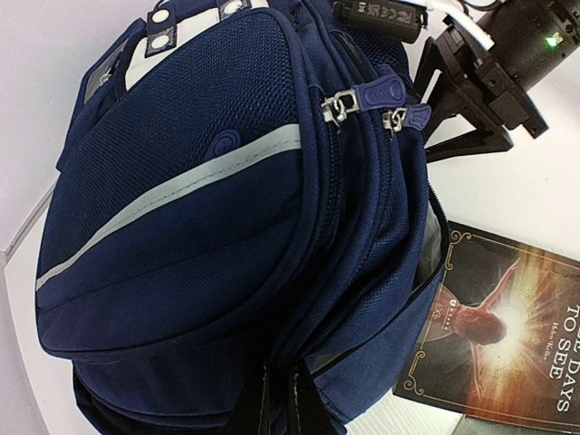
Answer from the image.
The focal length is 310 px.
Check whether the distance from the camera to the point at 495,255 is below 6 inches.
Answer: No.
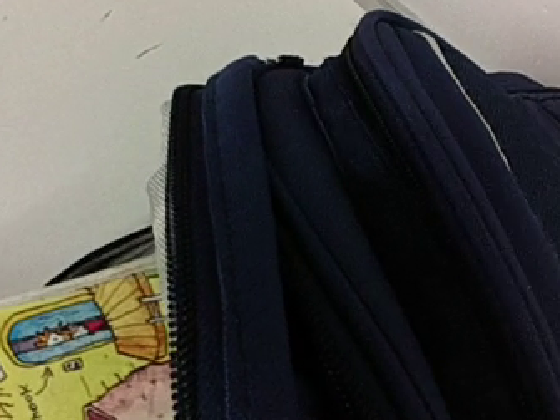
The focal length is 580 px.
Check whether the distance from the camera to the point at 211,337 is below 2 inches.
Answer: No.
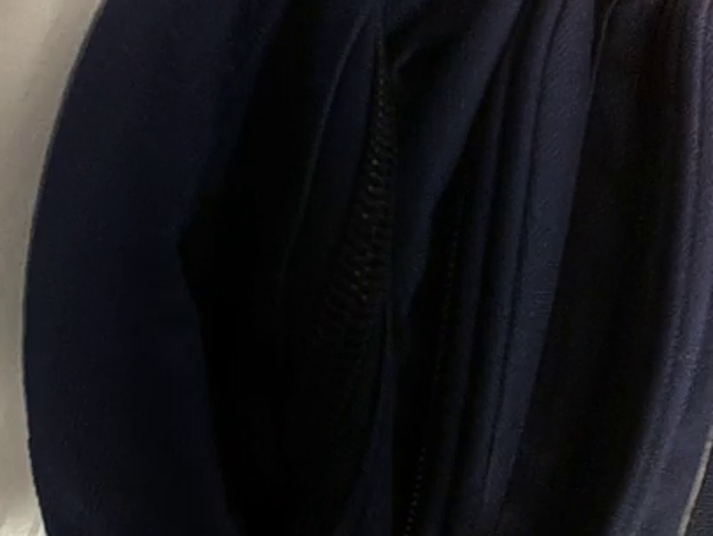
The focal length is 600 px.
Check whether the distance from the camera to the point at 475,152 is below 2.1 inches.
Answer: No.
